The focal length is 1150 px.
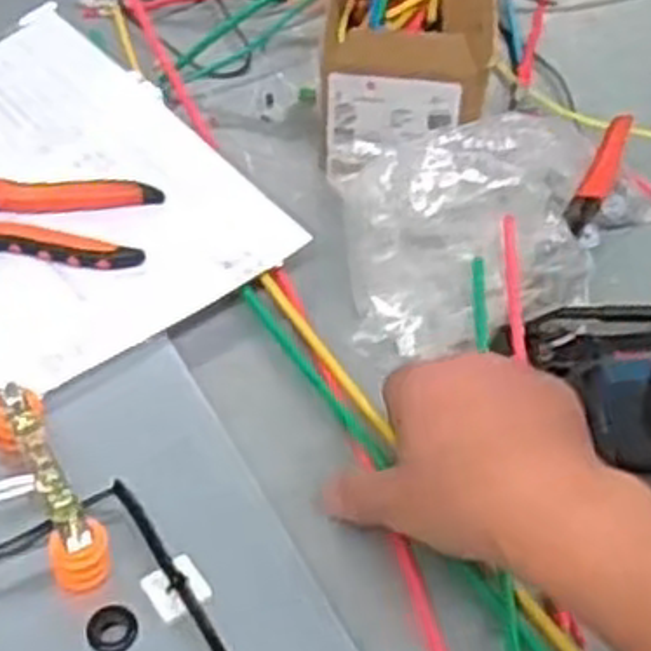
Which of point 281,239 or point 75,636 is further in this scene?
point 281,239

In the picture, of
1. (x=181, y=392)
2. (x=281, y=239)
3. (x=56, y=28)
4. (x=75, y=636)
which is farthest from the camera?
(x=56, y=28)

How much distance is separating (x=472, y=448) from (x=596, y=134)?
1.142 ft

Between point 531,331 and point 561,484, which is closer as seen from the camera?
point 561,484

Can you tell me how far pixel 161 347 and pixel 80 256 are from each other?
0.249 ft

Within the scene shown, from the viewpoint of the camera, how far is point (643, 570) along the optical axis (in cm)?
43.0

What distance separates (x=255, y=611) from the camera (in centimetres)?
52.9

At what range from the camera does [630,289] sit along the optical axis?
0.66m

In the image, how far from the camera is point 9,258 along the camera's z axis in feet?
2.11

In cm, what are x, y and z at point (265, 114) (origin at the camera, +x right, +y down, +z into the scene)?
(-4.1, -14.5, 77.6)

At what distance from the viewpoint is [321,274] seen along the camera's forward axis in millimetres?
667

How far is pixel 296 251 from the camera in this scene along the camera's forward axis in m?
0.66

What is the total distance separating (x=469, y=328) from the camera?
63.1 cm

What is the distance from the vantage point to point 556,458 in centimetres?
47.1

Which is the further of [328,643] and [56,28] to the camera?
[56,28]

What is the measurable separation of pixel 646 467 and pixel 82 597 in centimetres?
26.7

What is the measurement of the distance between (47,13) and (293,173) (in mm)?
223

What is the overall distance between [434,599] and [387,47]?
1.033 ft

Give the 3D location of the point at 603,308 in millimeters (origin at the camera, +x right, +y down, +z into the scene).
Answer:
(157, -10, 652)

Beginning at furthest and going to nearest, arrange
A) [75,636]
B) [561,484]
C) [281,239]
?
[281,239], [75,636], [561,484]

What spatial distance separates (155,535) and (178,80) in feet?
1.10

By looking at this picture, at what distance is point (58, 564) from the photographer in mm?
515

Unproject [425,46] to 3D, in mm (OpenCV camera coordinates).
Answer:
(59, -164, 662)
